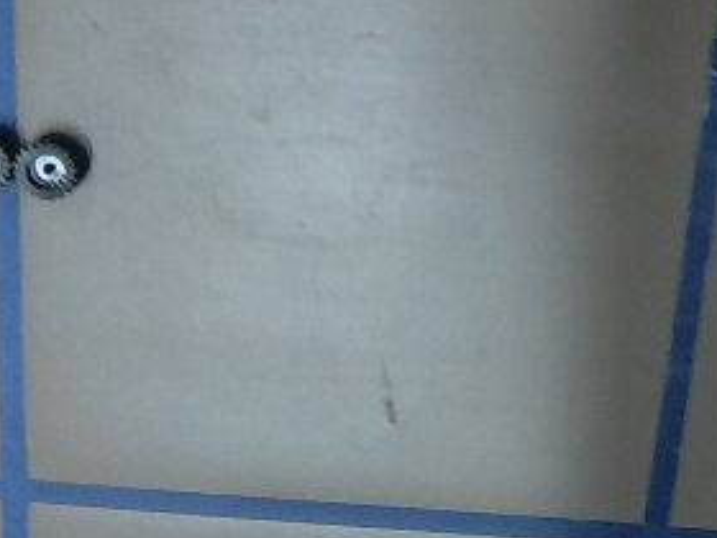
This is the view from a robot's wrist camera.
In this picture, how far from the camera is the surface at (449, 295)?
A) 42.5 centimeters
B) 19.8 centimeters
A
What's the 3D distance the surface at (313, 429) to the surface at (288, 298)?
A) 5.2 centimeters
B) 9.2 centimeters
A
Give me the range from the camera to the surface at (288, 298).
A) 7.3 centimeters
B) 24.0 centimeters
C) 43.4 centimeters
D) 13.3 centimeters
C
